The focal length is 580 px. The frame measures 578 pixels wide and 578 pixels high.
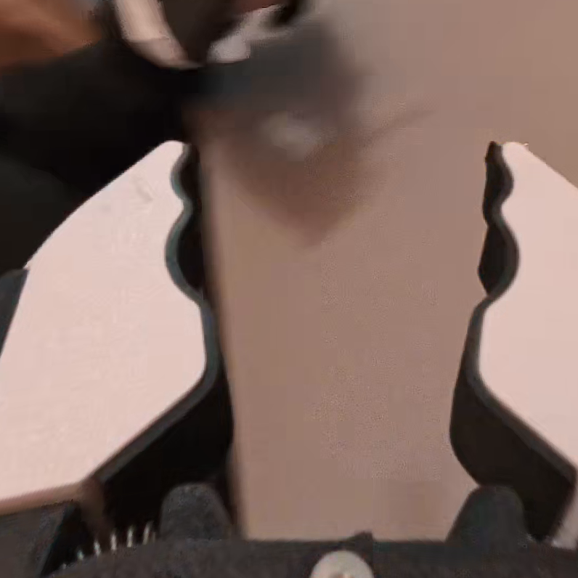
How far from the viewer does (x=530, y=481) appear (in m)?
0.071

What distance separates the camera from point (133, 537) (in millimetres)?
77

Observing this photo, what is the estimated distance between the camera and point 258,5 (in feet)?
1.123

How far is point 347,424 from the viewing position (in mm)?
313

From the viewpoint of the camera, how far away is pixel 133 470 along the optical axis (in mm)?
71

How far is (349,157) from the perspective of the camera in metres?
0.358

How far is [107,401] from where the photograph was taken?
0.250ft
